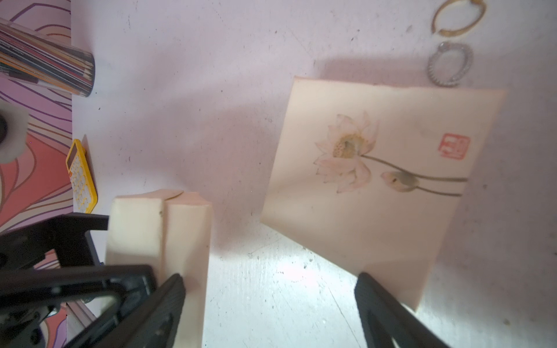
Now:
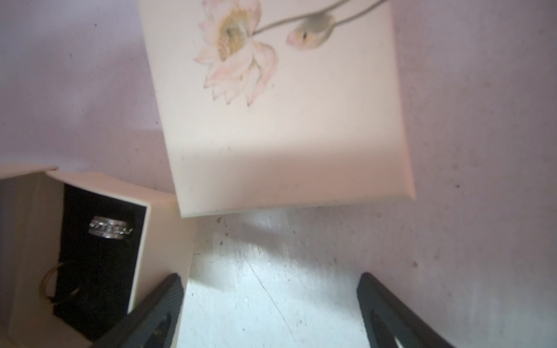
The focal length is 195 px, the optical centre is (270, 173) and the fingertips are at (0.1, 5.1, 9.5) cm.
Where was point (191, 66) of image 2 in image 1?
[311, 145]
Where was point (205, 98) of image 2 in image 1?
[311, 169]
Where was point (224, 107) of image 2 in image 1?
[321, 183]
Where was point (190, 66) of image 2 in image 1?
[310, 145]
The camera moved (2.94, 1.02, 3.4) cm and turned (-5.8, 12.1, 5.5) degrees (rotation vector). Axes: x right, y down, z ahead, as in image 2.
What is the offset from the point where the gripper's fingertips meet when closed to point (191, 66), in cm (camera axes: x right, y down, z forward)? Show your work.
Match in image 1: (311, 145)
Lens distortion: small
Without the rotation = (311, 145) rotated by (5.8, -12.1, -5.5) degrees = (266, 123)
Shift in x = 266 − 191 = 75 px
Pixels from centre = 266 − 270 = -4 px
Depth = (focal length × move right − pixels from centre × move ahead) / shift = (195 × 2.94 − (-4) × 3.4) / 75 = (573.3 − (-13.6)) / 75 = 586.9 / 75 = 7.8 cm
Right of the camera ≈ -3.2 cm
Down from the camera ≈ -4.0 cm
From the fingertips = (right, down, depth) − fingertips = (-3.2, -4.0, 7.8) − (0.1, 5.1, 9.5) = (-3.3, -9.1, -1.7) cm
Is that point where the fingertips would close? no
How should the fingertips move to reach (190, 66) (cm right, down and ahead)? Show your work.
Match in image 1: (310, 145)
Lens distortion: small
Without the rotation = (310, 145) rotated by (5.8, -12.1, -5.5) degrees = (265, 123)
Shift in x = 265 − 190 = 75 px
Pixels from centre = 265 − 270 = -5 px
Depth = (focal length × move right − pixels from centre × move ahead) / shift = (195 × 2.94 − (-5) × 3.4) / 75 = (573.3 − (-17)) / 75 = 590.3 / 75 = 7.9 cm
Right of the camera ≈ -3.2 cm
Down from the camera ≈ -4.0 cm
From the fingertips = (right, down, depth) − fingertips = (-3.2, -4.0, 7.9) − (0.1, 5.1, 9.5) = (-3.3, -9.1, -1.6) cm
Is that point where the fingertips would close? no
